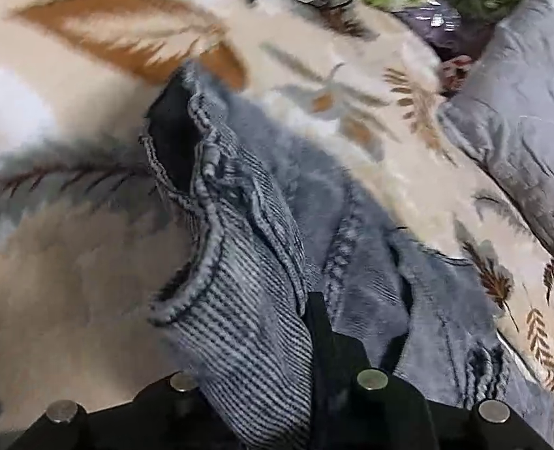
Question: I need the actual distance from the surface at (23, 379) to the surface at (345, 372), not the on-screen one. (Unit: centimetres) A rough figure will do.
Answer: 13 cm

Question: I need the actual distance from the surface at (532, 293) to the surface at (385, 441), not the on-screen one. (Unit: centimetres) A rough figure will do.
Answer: 56 cm

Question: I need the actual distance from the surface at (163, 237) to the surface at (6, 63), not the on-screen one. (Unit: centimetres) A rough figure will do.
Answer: 13 cm

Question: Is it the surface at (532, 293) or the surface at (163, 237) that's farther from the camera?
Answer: the surface at (532, 293)

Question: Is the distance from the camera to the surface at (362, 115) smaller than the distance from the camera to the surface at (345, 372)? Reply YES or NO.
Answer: NO

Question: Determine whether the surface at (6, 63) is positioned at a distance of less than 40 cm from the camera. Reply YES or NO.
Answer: YES

